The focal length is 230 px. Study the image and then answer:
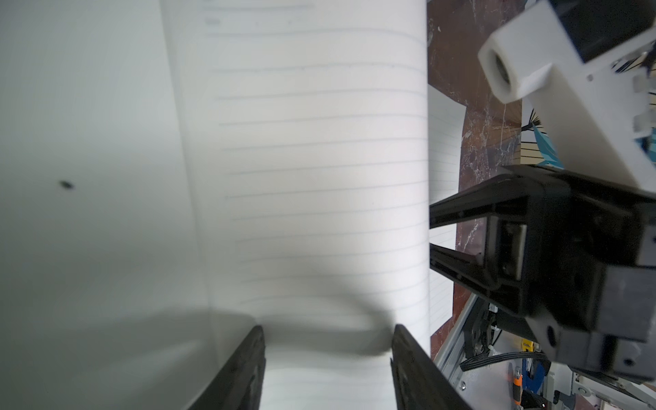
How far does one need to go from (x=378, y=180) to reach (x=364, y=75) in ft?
0.11

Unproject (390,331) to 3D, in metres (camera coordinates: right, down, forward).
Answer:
(0.028, 0.052, 0.099)

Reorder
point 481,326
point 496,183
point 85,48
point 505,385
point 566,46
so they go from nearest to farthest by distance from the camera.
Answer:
point 85,48 < point 566,46 < point 496,183 < point 481,326 < point 505,385

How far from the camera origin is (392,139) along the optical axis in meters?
0.08

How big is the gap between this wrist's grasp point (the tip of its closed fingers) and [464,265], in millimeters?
96

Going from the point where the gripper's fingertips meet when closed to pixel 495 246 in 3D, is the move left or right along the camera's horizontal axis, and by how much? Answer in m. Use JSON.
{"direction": "right", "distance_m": 0.092}

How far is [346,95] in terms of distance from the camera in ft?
0.26

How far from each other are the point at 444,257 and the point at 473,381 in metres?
0.32

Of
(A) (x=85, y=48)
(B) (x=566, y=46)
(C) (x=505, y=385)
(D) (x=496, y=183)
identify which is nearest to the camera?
(A) (x=85, y=48)

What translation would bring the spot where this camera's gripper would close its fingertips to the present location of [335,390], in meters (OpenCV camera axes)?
(0.004, 0.028, 0.008)

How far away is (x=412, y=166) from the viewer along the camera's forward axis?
9.1 cm

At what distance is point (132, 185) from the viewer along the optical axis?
0.07 metres

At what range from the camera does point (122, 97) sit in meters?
0.07

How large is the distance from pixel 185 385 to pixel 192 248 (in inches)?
1.92

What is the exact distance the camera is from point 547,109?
110 mm

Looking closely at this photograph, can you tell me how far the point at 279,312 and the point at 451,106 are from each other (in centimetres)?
23.3

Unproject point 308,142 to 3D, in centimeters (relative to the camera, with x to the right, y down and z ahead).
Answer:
(-0.7, -2.0, 8.1)

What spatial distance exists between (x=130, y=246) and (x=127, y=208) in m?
0.01

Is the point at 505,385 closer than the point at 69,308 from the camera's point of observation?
No

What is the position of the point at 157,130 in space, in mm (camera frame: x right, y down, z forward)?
(-51, -21, 70)

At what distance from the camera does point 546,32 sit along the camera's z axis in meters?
0.09

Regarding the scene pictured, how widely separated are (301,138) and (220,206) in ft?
0.12

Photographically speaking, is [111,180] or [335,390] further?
[335,390]

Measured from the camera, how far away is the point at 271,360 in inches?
3.91

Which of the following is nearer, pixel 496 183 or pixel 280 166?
pixel 280 166

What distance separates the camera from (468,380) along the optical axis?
31.8 cm

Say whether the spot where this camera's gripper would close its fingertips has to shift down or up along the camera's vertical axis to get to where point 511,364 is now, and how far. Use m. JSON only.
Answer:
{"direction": "down", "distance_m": 0.301}
